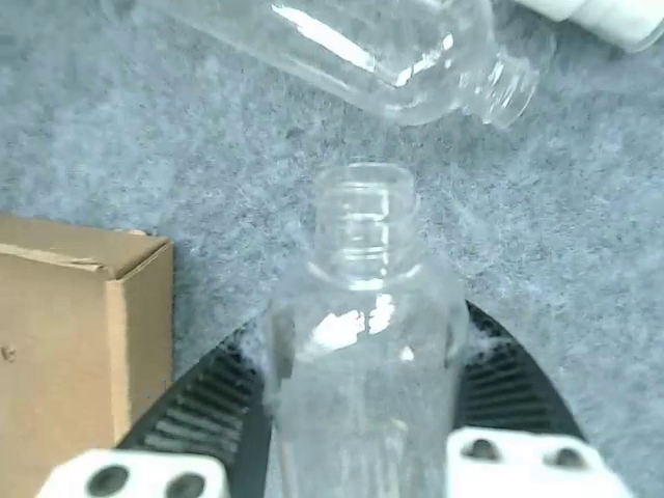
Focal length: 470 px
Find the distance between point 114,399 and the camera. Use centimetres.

14.1cm

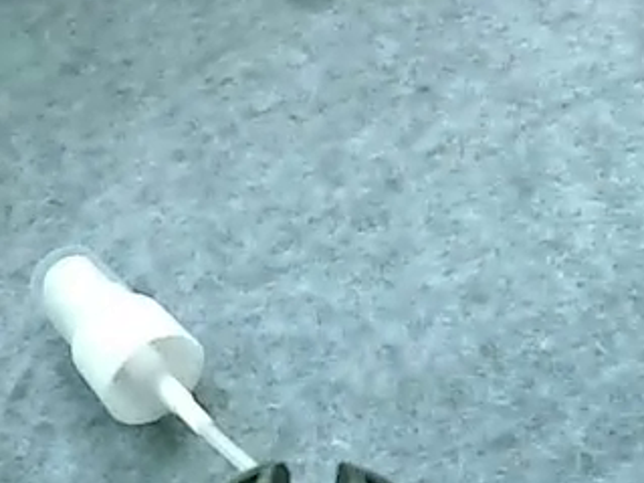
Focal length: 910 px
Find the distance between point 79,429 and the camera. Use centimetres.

19.7cm

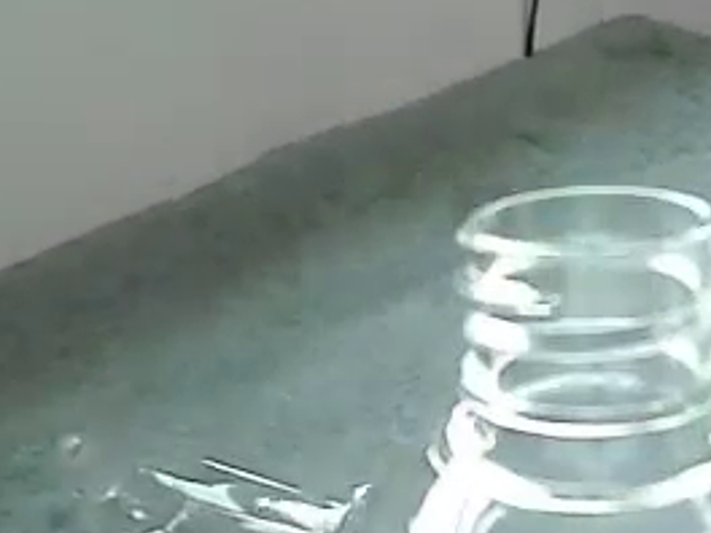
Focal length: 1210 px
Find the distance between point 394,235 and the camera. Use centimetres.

54.5cm

